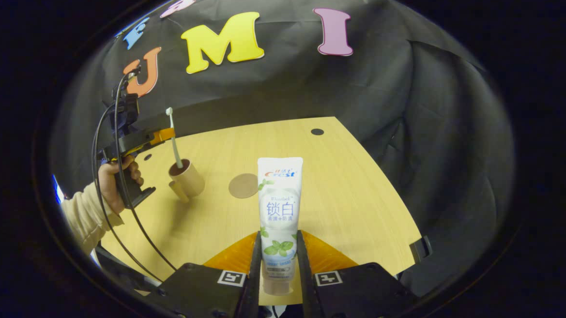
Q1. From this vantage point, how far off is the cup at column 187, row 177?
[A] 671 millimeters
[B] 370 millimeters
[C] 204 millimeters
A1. [B]

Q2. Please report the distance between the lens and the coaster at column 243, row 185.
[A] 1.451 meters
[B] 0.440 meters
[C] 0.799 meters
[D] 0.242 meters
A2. [B]

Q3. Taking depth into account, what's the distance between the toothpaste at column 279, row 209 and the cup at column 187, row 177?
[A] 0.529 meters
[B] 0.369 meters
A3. [B]

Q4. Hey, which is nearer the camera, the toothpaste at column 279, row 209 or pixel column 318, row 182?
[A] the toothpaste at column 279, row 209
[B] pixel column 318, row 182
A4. [A]

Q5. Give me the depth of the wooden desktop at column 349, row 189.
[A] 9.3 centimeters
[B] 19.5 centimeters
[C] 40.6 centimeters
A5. [C]

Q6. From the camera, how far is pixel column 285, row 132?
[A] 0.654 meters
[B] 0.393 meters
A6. [A]

